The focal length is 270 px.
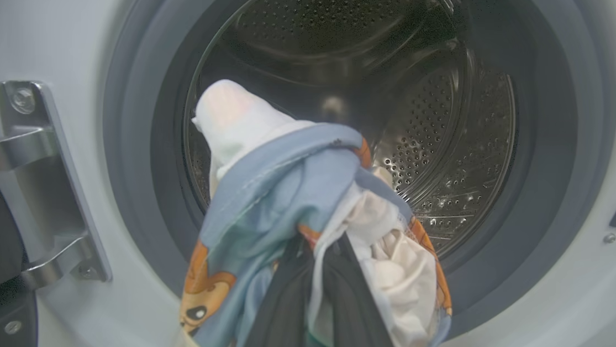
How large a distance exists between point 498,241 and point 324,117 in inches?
14.02

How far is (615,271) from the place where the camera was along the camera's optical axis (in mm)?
194

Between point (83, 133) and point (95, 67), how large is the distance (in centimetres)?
4.0

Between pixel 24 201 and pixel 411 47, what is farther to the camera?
pixel 411 47

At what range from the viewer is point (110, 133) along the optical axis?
16.5 centimetres

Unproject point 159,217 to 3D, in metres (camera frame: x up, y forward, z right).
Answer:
(-0.030, 0.188, -0.100)

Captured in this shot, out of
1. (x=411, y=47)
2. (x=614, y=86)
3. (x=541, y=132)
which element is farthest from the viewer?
(x=411, y=47)

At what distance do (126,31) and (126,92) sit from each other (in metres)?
0.03

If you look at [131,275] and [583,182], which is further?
[131,275]

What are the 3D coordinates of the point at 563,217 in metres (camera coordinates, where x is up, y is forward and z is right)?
(-0.031, 0.178, 0.185)

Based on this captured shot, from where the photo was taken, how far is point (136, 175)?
17.6 cm

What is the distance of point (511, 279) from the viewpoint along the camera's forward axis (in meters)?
0.20

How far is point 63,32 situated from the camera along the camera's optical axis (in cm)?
14.7

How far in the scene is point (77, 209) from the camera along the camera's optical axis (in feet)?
0.60

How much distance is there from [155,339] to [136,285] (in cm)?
6.0

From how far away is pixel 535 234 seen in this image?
191mm

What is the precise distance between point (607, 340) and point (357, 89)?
0.45 meters

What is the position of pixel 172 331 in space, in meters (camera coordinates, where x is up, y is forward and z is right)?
(-0.135, 0.228, -0.116)

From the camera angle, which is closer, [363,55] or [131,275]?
[131,275]

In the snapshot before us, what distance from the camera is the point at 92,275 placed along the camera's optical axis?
0.20 m

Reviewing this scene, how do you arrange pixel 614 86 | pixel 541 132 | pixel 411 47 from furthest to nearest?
1. pixel 411 47
2. pixel 541 132
3. pixel 614 86

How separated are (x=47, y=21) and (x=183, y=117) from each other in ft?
0.31

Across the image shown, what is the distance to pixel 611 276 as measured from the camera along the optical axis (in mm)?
196
